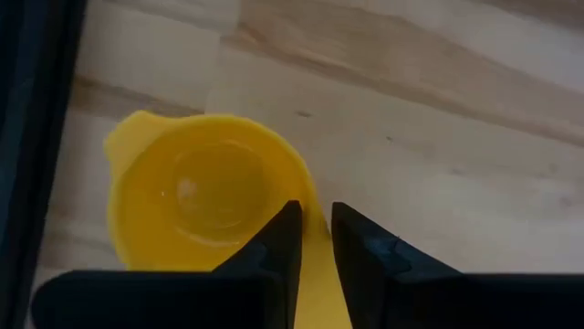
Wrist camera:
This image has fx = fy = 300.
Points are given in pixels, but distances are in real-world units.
Point (269, 23) lies at a distance from point (26, 181) of about 12.1 centimeters.
In this image, the depth of point (219, 36) is roughly 13.0 centimeters.
The camera is separated from point (172, 67) by 12.9 centimeters.
Of point (367, 25) and point (58, 292), the camera is farther from point (367, 25).
Along the camera's viewing axis, point (26, 181) is 11.9 centimeters out.
The z-distance from the camera to point (172, 249) is 11.5 centimeters.
Measured from the camera, point (269, 23) is 13.2 centimeters away.
